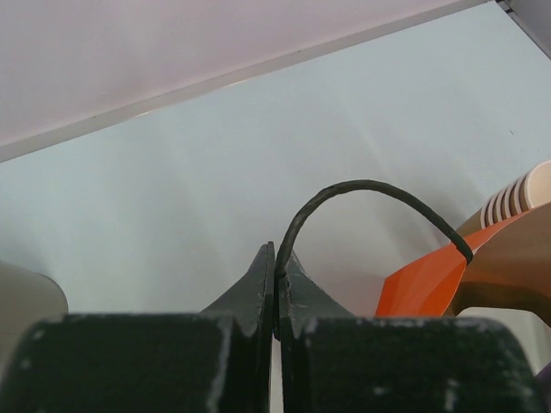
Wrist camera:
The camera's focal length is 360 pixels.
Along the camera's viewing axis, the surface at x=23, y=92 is 0.397 meters out.
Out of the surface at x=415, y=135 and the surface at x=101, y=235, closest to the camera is the surface at x=101, y=235.
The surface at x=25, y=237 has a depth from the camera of 0.395 meters.
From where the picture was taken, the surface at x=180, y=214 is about 0.424 meters away.
